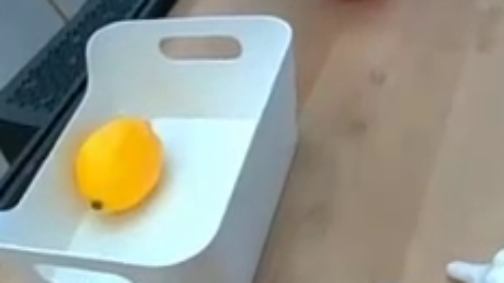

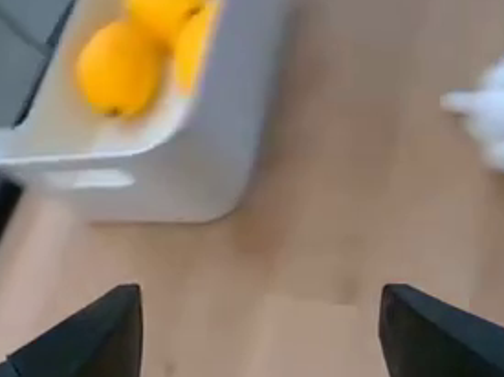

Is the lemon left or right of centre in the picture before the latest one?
left
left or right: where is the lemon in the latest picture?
left
